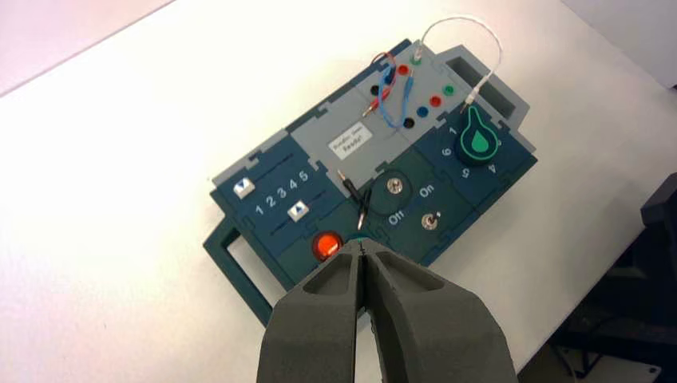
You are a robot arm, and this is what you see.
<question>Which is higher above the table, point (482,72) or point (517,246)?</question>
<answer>It's point (482,72).</answer>
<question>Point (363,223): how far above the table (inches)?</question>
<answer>It's 3.3 inches up.</answer>
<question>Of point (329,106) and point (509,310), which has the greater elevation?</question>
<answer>Point (329,106) is higher.</answer>
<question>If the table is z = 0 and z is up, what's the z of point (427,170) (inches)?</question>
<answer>Its height is 3.3 inches.</answer>
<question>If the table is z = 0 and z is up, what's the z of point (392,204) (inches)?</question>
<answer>It's 3.3 inches up.</answer>
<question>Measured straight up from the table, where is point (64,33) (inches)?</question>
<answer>Its height is 1.5 inches.</answer>
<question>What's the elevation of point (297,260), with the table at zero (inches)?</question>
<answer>It's 3.3 inches up.</answer>
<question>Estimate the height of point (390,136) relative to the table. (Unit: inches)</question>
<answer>It's 3.2 inches up.</answer>
